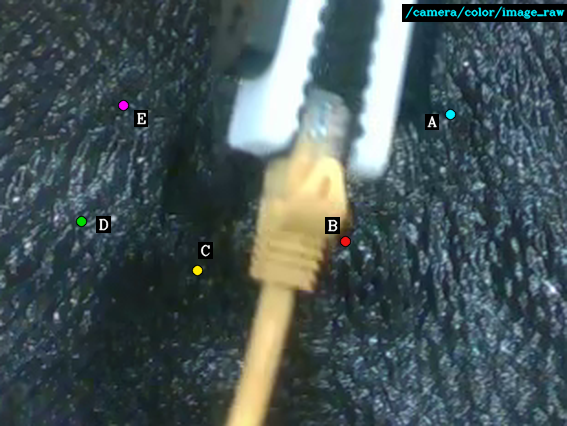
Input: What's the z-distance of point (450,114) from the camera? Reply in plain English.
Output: Point (450,114) has a depth from the camera of 50.5cm.
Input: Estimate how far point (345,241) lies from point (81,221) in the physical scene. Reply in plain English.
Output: Point (81,221) and point (345,241) are 11.4cm apart.
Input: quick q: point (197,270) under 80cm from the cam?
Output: Yes.
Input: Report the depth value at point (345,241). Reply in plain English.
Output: The camera sees point (345,241) at a depth of 49.2cm.
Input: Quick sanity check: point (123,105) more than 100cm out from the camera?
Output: No.
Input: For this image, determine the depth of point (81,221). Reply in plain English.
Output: Measured from the camera, point (81,221) is 48.2cm away.
